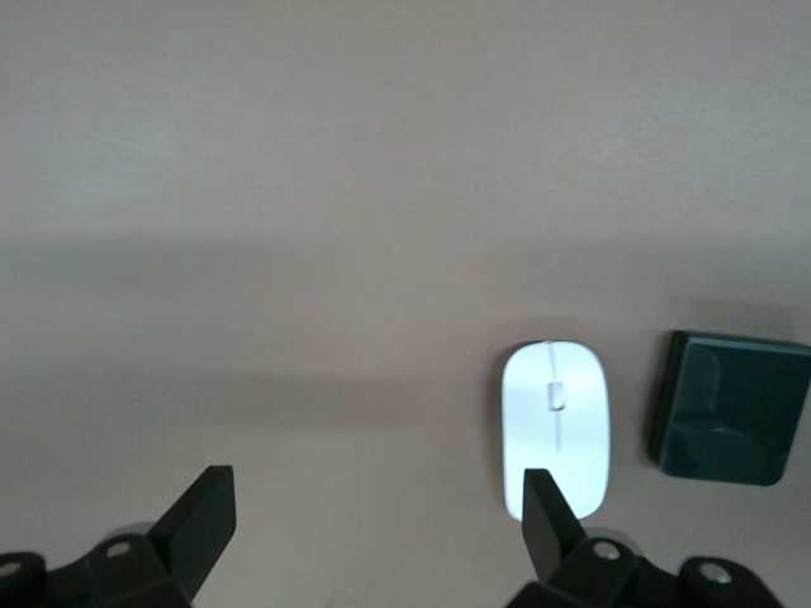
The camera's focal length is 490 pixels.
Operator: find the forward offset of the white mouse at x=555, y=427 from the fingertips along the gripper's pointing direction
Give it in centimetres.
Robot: 9.8 centimetres
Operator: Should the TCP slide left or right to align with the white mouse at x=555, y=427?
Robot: right
